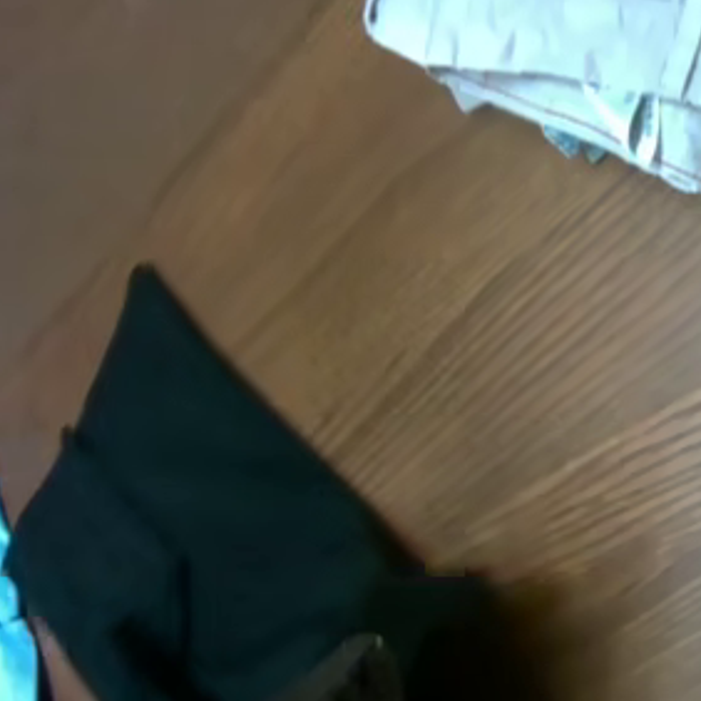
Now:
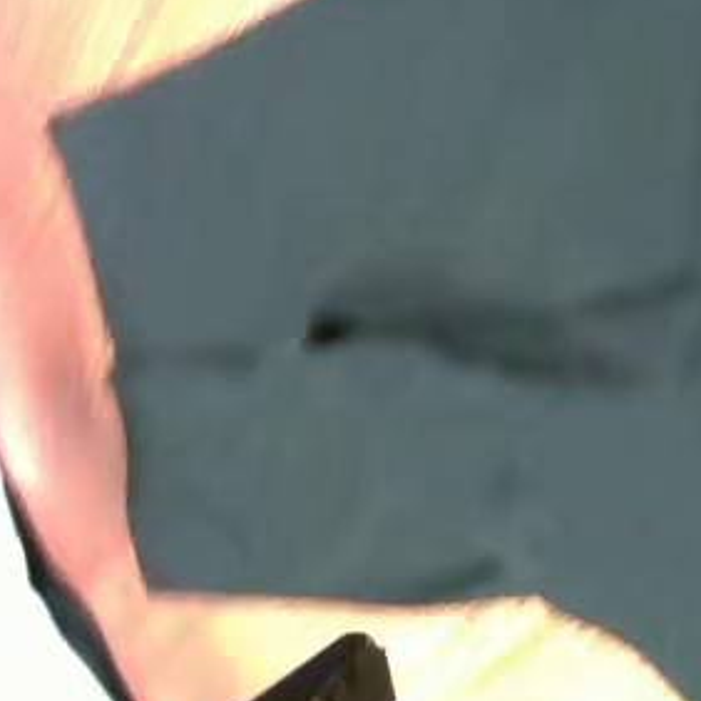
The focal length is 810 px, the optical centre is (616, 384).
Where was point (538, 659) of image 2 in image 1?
out of view
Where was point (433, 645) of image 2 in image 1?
out of view
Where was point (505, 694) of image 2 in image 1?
out of view
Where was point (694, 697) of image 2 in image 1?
out of view
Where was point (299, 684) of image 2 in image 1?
on the gripper
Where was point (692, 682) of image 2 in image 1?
out of view
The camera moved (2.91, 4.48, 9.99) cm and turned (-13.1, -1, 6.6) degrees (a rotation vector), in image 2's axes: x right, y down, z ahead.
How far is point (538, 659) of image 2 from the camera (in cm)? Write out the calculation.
Same point in image 1: out of view, so can't triangulate
Estimated depth ≈ 39.8 cm
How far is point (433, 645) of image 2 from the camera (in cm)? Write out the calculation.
Same point in image 1: out of view, so can't triangulate
Estimated depth ≈ 43.4 cm
